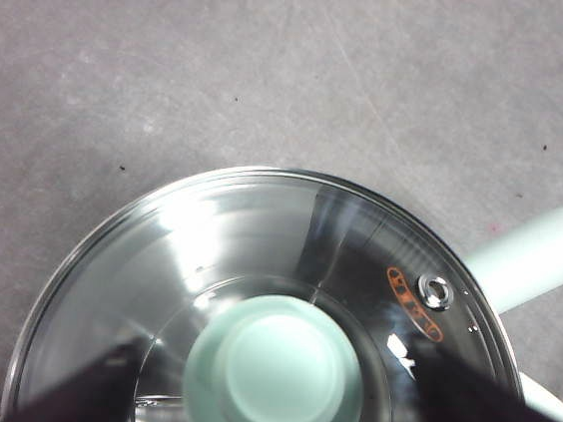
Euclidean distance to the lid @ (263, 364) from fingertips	20 mm
